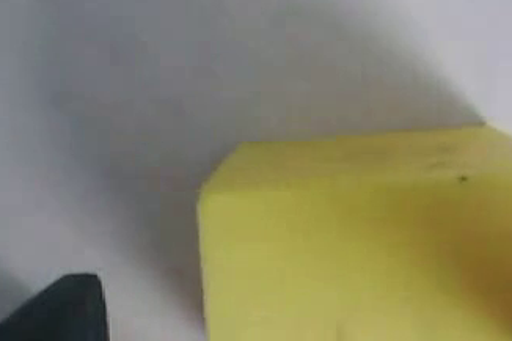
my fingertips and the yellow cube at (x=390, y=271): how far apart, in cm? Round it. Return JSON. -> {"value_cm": 1}
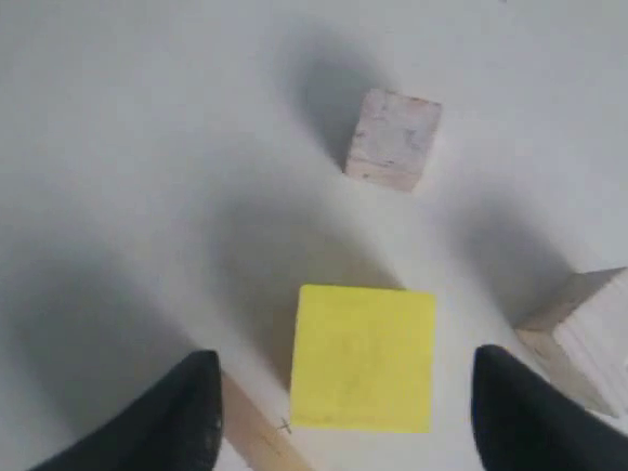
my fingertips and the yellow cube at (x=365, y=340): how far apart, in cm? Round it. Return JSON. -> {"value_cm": 11}
